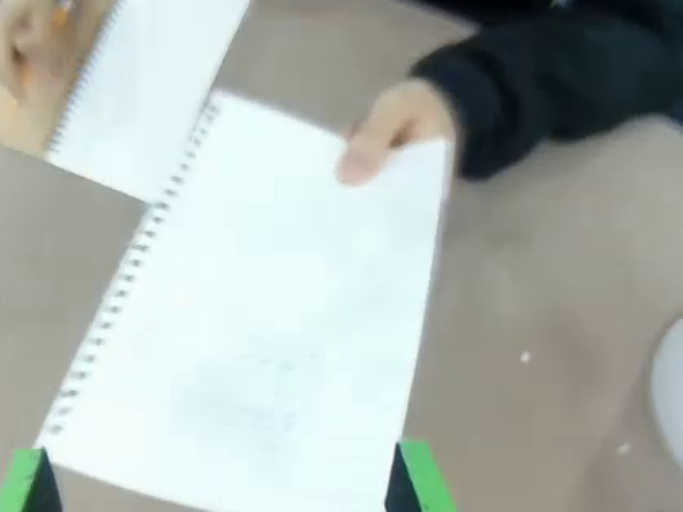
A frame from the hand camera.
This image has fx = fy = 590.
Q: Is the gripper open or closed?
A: The gripper is open, with its two green-tipped fingers spread wide apart.
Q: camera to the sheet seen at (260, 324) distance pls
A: 24.3 centimetres
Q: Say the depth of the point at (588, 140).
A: 42.3 centimetres
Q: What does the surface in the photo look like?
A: It is a plain, brownish-beige surface, like a tabletop, with a few small pale specks on it.
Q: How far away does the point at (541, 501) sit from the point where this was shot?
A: 40.2 centimetres
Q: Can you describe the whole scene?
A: A person's hand in a dark sleeve holds the edge of a white spiral-bound page above a brownish-beige surface, with a second spiral-bound page and another hand at the upper left. Two green-tipped gripper fingers show at the bottom, and part of a round white object is visible at the right edge. The image is somewhat blurry, and there are only faint marks on the nearer page.
